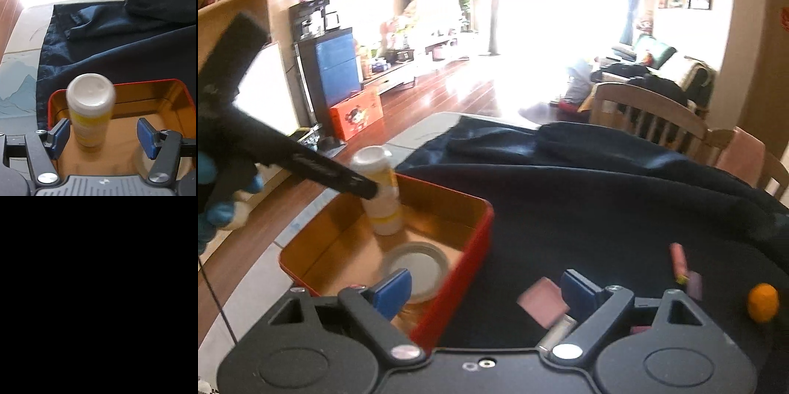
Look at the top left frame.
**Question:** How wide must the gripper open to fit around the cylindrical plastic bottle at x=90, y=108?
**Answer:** Around 4.6 centimetres.

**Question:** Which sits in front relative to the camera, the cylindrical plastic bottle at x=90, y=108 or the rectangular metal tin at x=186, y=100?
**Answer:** The cylindrical plastic bottle.

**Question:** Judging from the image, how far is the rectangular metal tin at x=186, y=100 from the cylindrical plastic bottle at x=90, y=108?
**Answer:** Around 14.6 centimetres.

